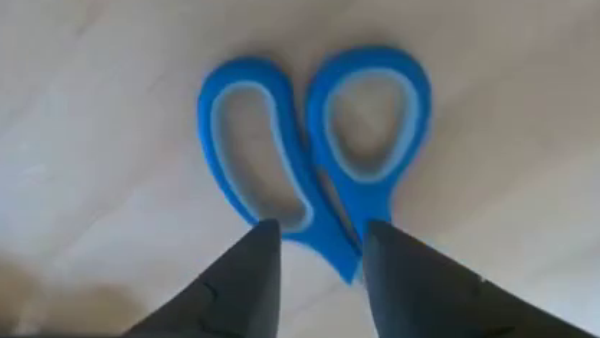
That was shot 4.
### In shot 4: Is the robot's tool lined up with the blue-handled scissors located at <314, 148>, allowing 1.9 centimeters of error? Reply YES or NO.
YES

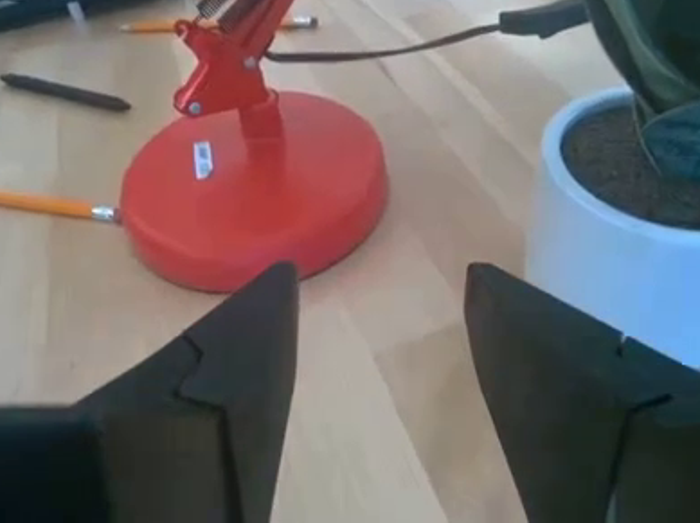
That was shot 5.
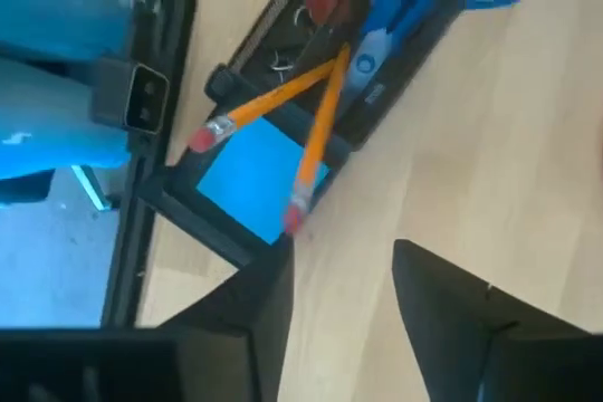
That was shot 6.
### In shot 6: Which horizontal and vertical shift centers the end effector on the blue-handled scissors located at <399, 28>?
You point straight at the blue-handled scissors located at <399, 28> after moving 3.2 centimeters to the right and 7.4 centimeters up.

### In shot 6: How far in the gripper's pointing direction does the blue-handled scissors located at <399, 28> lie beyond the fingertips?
The forward offset of the blue-handled scissors located at <399, 28> from the gripper's fingertips along the tool axis is 10.9 centimeters.

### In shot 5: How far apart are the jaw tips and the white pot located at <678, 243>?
The white pot located at <678, 243> sits 12.4 centimeters from the gripper's fingertips.

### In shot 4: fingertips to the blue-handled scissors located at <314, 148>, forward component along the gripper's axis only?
The forward distance from the fingertips along the gripper's axis to the blue-handled scissors located at <314, 148> is 5.5 centimeters.

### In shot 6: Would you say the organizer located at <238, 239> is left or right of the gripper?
Measured against the claw, the organizer located at <238, 239> lies left.

